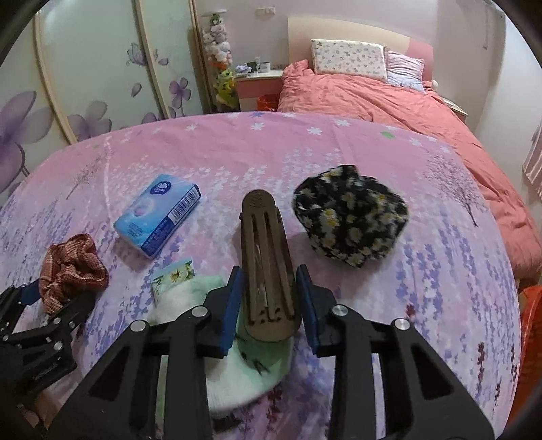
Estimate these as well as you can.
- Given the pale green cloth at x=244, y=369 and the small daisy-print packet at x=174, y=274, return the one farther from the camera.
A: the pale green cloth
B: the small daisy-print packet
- B
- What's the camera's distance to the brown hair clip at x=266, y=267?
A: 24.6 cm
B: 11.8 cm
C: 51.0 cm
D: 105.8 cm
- B
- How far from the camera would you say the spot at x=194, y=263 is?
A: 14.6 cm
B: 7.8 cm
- A
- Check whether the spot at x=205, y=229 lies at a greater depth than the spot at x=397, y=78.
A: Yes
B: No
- B
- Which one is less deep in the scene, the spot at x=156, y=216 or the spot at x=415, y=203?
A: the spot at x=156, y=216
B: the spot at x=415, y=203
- A
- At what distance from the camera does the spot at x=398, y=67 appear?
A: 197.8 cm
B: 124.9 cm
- B
